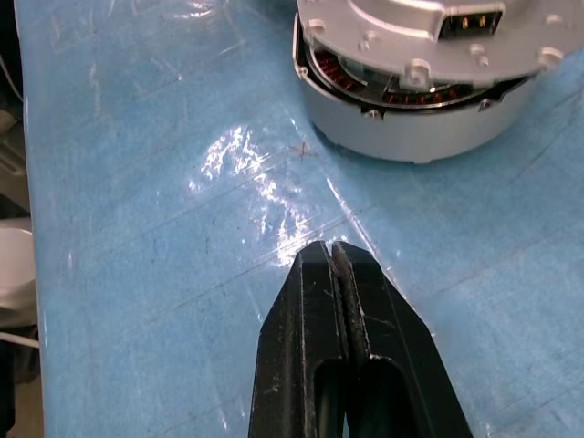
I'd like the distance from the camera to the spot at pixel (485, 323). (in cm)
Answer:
11.4
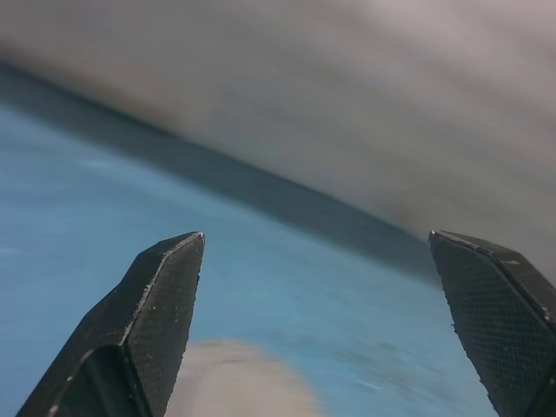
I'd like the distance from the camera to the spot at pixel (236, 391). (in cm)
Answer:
20.8
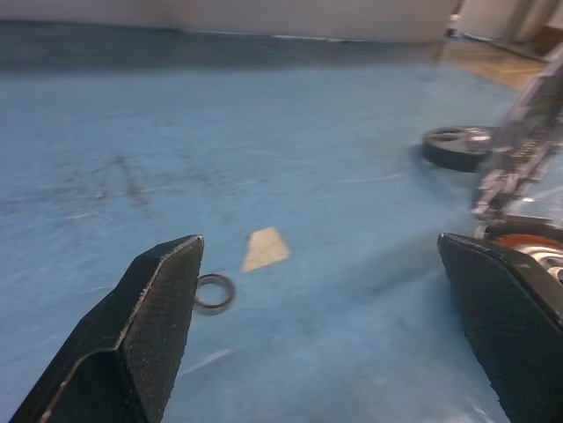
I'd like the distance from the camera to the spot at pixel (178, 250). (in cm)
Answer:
8.5
